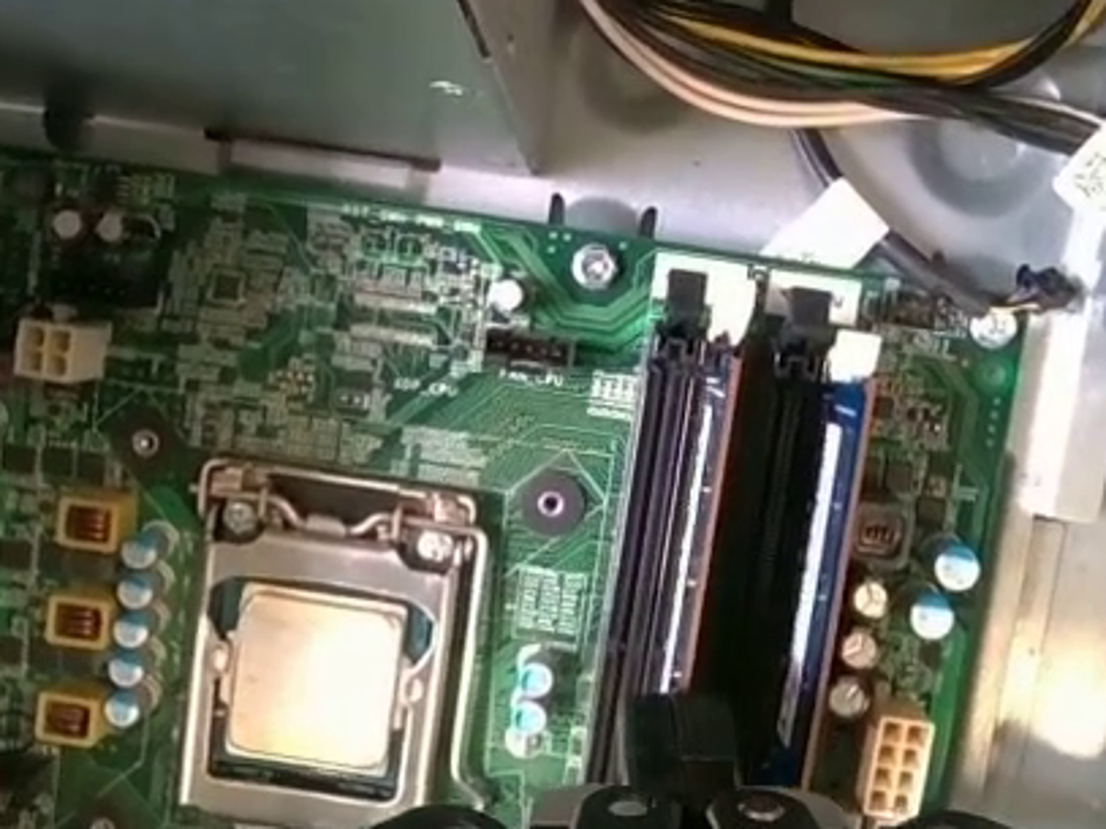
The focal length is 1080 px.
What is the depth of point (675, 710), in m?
0.143
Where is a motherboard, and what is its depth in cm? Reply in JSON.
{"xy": [186, 528], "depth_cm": 19.6}
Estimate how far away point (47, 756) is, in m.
0.201
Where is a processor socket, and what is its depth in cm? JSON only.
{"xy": [330, 680], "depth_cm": 19.5}
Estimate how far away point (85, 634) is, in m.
0.194
